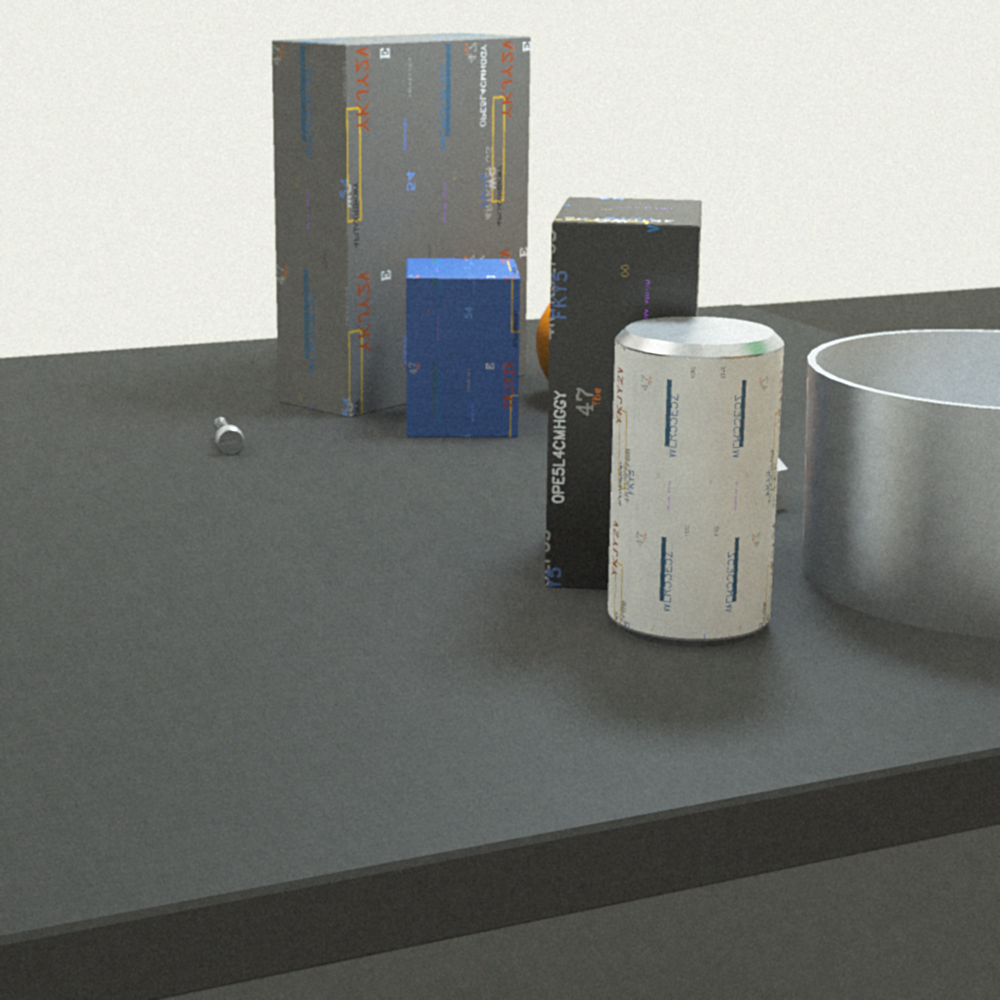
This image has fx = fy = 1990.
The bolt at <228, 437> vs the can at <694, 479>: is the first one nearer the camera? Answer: no
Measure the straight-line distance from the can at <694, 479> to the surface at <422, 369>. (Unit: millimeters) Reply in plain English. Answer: About 366 mm apart.
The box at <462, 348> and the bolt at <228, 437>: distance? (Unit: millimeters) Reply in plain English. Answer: 139 mm or so.
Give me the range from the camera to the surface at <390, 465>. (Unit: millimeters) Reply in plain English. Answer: Maybe 1059 mm.
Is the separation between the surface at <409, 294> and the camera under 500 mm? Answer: no
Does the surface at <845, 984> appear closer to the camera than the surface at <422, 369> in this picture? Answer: no
